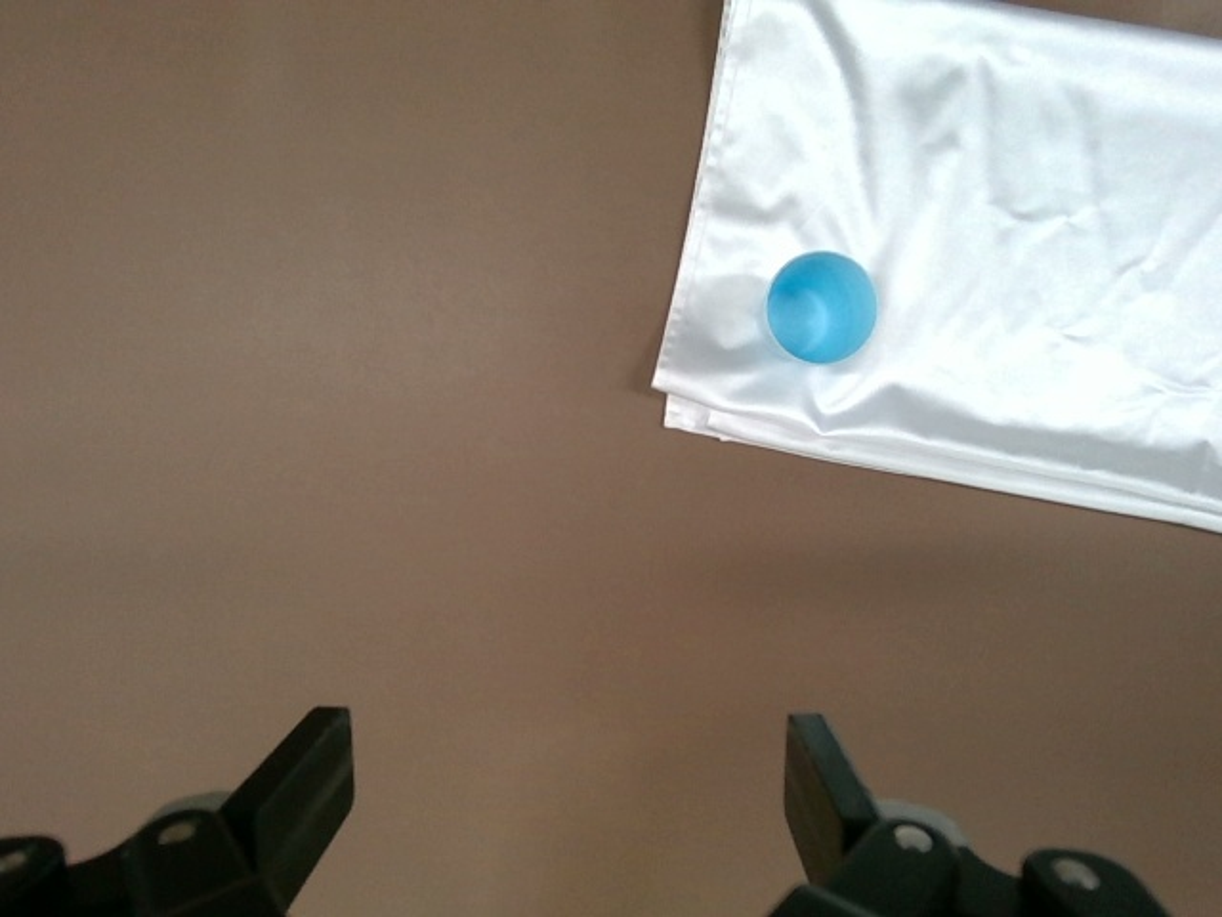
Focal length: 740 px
[request] Is the blue cup @ (x=825, y=308) more than 100 millimeters wide, edge to edge?
[reply] nope
[request] How far is the blue cup @ (x=825, y=308) from where the picture was taken, in millimetres?
[reply] 495
